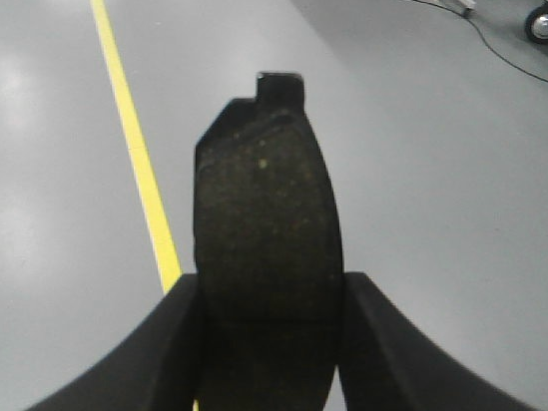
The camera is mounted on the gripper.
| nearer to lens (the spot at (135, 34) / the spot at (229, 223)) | spot at (229, 223) |
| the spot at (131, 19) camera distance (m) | 2.4 |
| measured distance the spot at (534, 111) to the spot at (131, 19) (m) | 1.9 |
